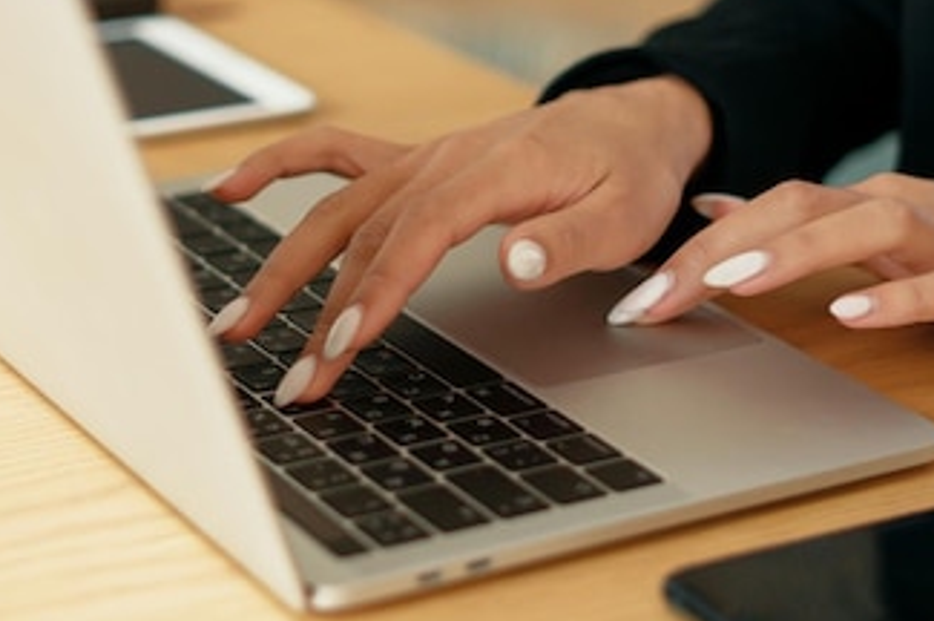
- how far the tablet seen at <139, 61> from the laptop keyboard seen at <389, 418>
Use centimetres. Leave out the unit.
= 37.6
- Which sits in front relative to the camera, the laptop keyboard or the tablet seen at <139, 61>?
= laptop keyboard
